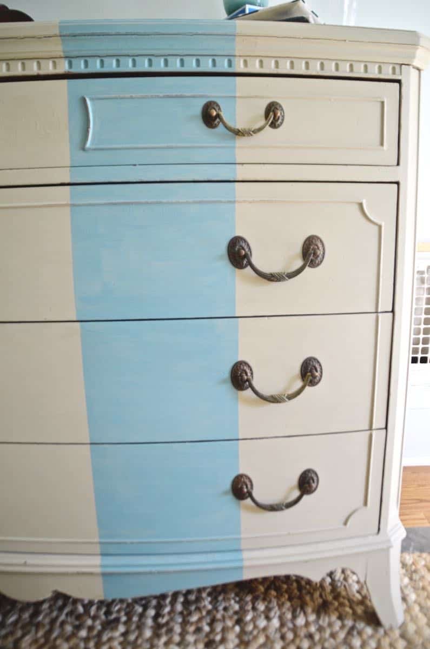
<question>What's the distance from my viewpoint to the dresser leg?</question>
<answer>About 63.3 cm.</answer>
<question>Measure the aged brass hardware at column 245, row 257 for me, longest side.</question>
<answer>About 11.4 cm.</answer>
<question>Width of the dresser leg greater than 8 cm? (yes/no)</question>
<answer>No.</answer>
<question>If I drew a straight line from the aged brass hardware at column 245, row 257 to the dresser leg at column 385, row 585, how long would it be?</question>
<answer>About 50.2 cm.</answer>
